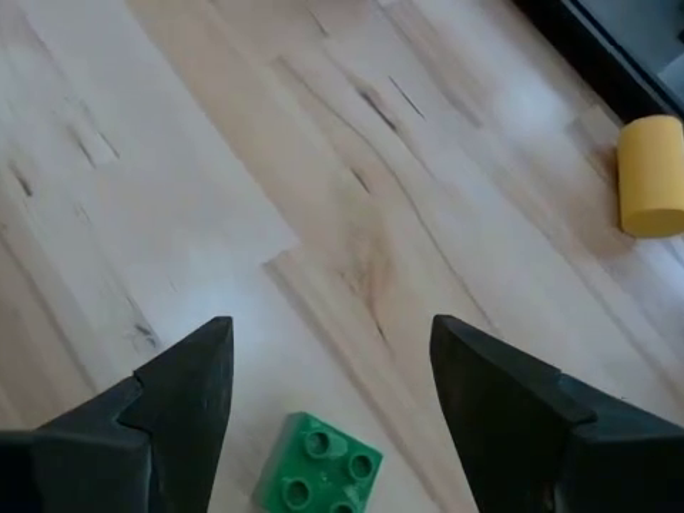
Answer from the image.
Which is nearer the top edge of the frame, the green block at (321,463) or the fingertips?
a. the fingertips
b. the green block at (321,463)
a
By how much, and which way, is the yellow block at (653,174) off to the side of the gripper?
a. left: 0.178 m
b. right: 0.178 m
b
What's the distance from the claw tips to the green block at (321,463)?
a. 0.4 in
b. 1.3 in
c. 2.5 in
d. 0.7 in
c
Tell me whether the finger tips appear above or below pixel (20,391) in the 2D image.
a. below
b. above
b
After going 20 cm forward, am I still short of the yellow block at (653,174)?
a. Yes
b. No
b
